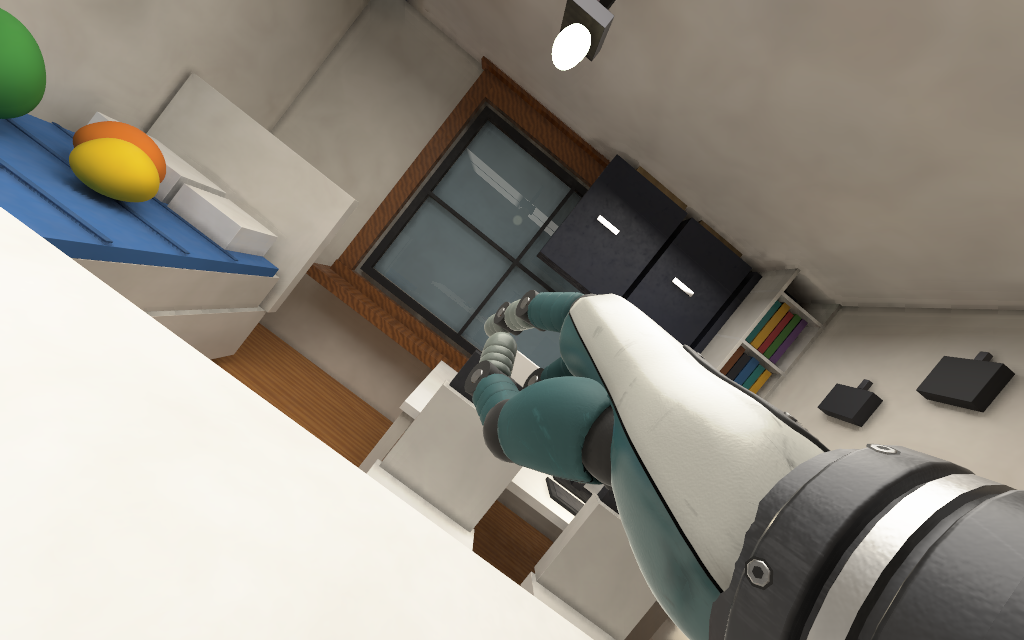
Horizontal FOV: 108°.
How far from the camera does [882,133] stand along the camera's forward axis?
4.540 feet

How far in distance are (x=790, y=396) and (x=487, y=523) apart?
86.63 inches

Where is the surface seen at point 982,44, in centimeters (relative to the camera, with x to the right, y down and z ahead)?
(128.7, -75.3, 101.9)

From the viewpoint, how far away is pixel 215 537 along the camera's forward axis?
0.394m

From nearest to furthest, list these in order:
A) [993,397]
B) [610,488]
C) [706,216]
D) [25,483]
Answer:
[610,488] < [25,483] < [993,397] < [706,216]

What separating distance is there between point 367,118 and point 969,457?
3882 mm

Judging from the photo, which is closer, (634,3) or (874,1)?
(874,1)

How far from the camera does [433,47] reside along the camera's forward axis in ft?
9.546

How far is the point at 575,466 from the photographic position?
0.319ft

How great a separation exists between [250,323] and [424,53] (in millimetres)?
2381

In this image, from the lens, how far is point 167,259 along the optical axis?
1410mm

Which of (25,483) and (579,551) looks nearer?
(25,483)

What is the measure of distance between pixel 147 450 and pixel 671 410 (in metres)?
0.582

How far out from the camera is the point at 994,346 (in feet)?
5.277

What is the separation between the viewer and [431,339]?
2953 mm

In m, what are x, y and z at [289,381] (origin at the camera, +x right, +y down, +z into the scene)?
(-1.529, 0.423, 2.560)

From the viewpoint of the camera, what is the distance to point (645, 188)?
2.636 m

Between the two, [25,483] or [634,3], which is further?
[634,3]

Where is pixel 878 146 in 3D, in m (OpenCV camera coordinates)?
(1.410, -0.667, 1.433)

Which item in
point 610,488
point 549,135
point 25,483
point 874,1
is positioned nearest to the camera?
point 610,488

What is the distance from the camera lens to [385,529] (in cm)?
57.0

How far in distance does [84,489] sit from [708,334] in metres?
2.991

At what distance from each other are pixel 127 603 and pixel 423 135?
3158 mm
